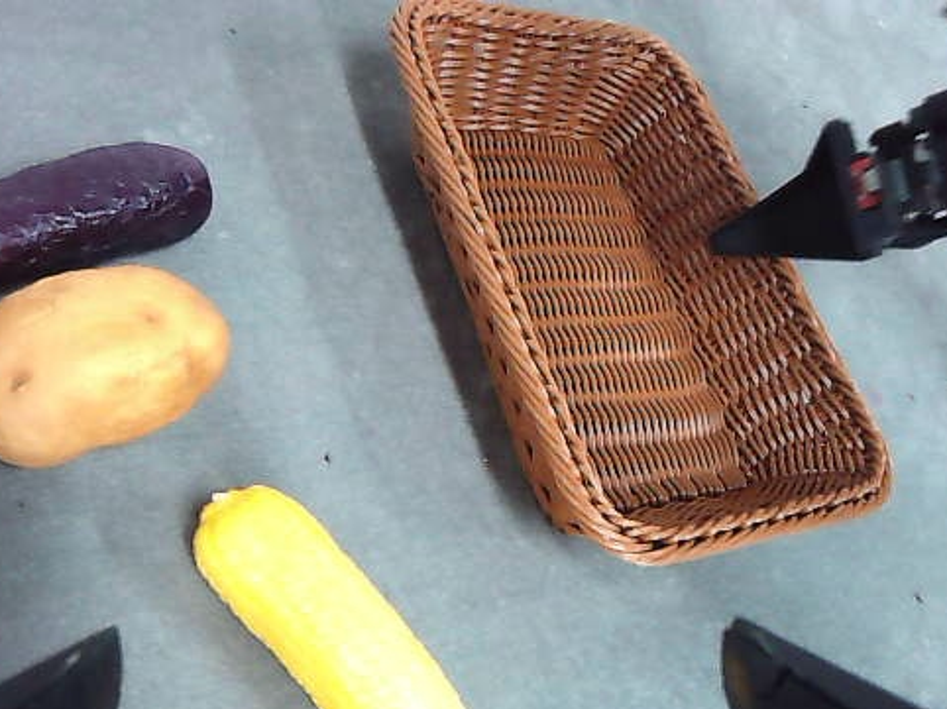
After the wrist spins the camera half a turn around its viewing axis, where would the purple eggplant at [20, 234] be relative to the yellow corn cob at [336, 633]: right or left?
right
Rotate the picture so its left edge becomes the top. Is the yellow corn cob at [336, 633] now above or below the purple eggplant at [20, 234]?
below
If you push the potato at [87, 362] sideways from its left side, as seen from the camera, does it move toward the gripper or away from the gripper?
toward the gripper
